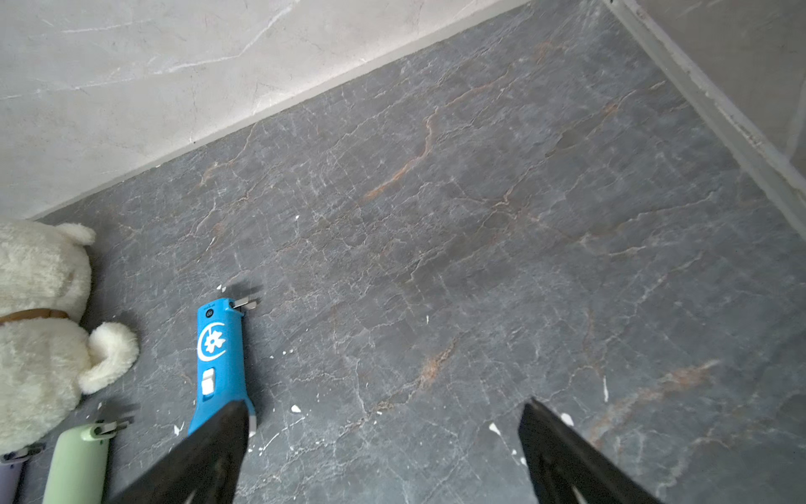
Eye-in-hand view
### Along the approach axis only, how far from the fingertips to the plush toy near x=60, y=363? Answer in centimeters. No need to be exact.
Roughly 13cm.

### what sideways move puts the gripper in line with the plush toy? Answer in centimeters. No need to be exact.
Left by 31cm.

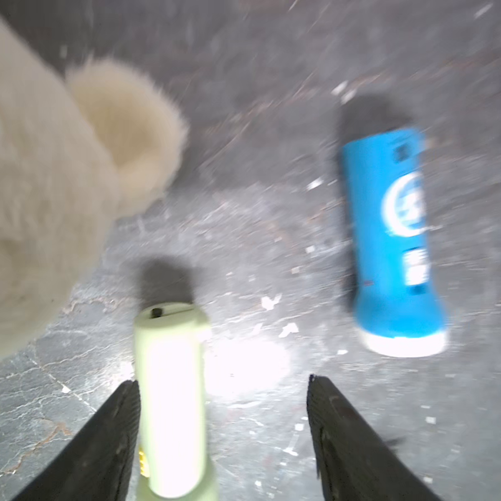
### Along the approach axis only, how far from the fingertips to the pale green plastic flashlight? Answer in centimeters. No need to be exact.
Roughly 4cm.

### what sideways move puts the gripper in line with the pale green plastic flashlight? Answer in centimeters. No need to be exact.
Left by 3cm.

